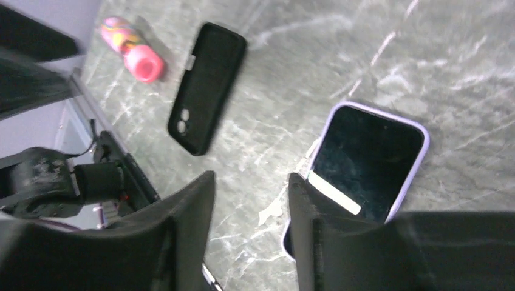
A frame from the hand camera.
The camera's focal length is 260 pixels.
Q: If you read the photo like a line of English text, does the lilac case at x=374, y=111 come before or after the middle?
A: after
Q: Suppose the lilac case at x=374, y=111 moved straight down the image without any sideways drift. Would it end up in the right half of the frame?
A: yes
